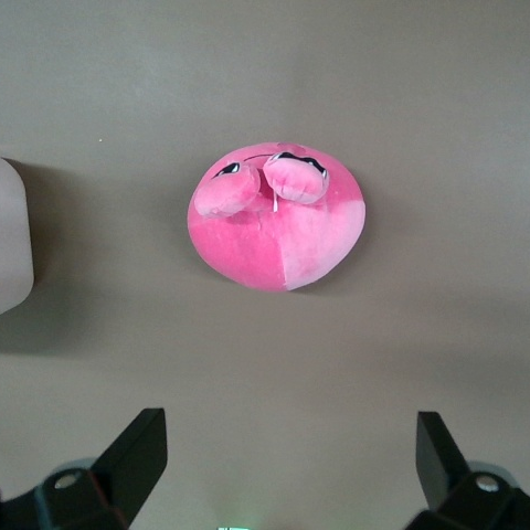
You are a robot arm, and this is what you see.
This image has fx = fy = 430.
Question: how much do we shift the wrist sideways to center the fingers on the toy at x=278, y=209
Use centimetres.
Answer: Probably 2.8 centimetres left.

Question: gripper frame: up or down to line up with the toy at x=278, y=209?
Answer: It's up in the gripper's frame.

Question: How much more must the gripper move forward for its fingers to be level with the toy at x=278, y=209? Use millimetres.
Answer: 234 millimetres in the pointing direction.

